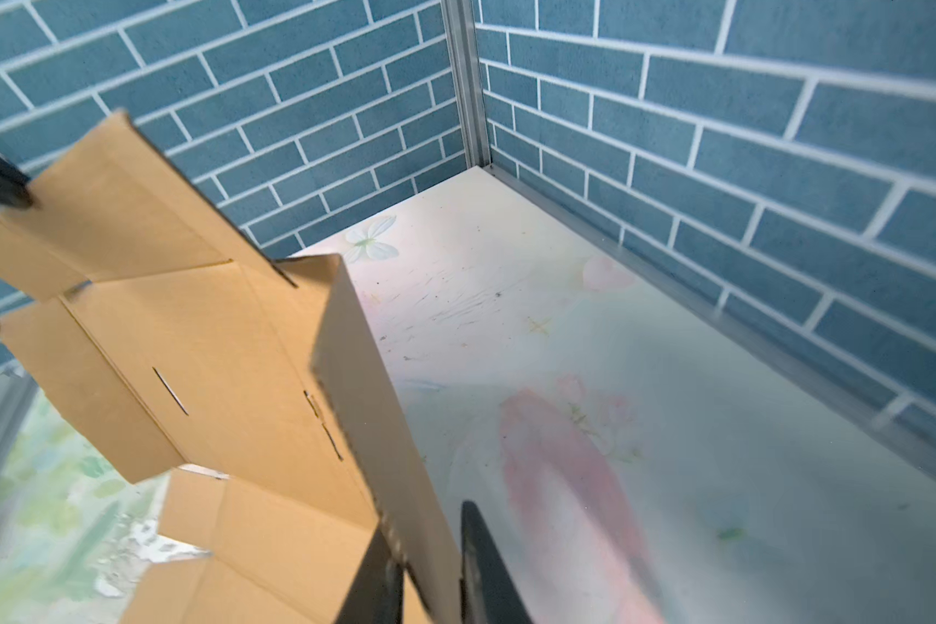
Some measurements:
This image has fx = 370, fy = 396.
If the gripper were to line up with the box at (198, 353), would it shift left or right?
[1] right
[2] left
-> 2
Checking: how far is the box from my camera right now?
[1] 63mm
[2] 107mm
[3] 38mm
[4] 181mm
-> 4
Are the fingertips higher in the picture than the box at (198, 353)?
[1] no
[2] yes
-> 1
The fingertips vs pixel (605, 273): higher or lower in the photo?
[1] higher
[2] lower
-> 2
